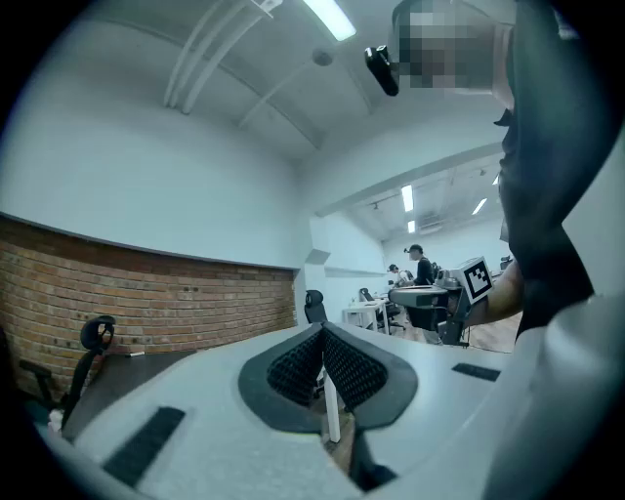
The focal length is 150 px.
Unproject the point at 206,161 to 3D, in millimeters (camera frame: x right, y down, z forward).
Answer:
(-952, -780, 1012)

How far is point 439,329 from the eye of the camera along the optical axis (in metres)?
0.196

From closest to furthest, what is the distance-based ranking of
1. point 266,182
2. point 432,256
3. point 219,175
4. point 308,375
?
point 308,375, point 219,175, point 266,182, point 432,256

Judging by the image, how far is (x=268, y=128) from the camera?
1554 mm

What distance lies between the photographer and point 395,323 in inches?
113.34

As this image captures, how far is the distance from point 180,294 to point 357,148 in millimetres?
2359

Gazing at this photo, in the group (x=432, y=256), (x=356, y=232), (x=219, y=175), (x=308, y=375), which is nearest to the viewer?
(x=308, y=375)

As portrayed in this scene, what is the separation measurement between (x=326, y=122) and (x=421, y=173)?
1.493 m

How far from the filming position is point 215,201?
1051mm

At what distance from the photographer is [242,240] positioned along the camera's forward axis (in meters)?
1.198

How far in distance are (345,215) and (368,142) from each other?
1933 millimetres

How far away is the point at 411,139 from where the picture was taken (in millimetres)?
1280

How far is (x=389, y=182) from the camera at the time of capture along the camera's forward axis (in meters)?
1.470

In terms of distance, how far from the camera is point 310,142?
181.6 cm

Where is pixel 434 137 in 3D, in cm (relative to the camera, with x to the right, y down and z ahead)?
(135.3, -128.0, 114.4)

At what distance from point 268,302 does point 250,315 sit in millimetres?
228

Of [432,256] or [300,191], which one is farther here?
[432,256]

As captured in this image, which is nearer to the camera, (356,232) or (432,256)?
(356,232)

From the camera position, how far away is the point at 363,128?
5.312 ft

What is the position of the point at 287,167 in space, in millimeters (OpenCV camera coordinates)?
(-402, -1230, 2011)

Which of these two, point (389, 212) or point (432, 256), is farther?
point (432, 256)

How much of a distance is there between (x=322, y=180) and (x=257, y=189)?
34.97 inches

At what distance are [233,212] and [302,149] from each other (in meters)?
1.517
